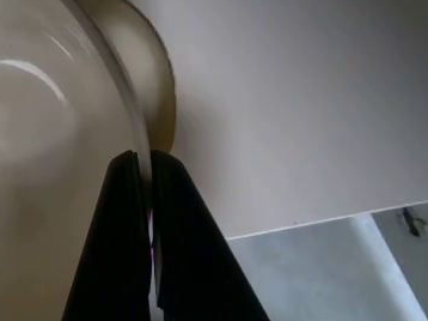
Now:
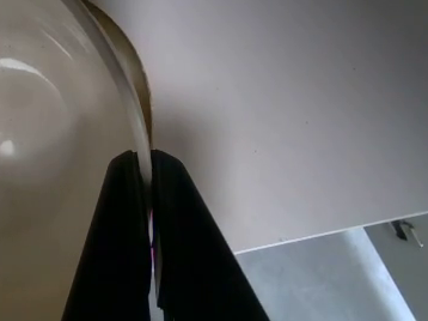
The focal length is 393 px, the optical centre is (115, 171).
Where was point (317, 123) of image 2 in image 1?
[325, 116]
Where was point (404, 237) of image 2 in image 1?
[417, 234]
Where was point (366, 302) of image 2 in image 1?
[376, 300]
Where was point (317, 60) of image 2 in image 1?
[327, 54]
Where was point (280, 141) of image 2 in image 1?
[289, 133]
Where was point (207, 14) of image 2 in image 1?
[221, 9]
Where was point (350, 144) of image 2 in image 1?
[358, 136]
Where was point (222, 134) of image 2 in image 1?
[233, 125]
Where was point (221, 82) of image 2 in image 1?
[233, 74]
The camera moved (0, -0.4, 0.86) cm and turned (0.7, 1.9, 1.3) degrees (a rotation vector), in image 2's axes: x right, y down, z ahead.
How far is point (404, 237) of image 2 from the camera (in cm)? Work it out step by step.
Same point in image 1: (417, 234)
Lens distortion: small
Corrected for the turn = (417, 234) rotated by (-0.7, -1.9, -1.3) degrees = (399, 231)
Disparity in y = 231 - 237 = -6 px, too small to triangulate
Estimated depth ~ 32.0 cm
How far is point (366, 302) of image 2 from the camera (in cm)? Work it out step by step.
Same point in image 1: (376, 300)
Lens distortion: small
Corrected for the turn = (376, 300) rotated by (-0.7, -1.9, -1.3) degrees = (361, 297)
Disparity in x = 361 - 366 = -5 px, too small to triangulate
Estimated depth ~ 50.1 cm
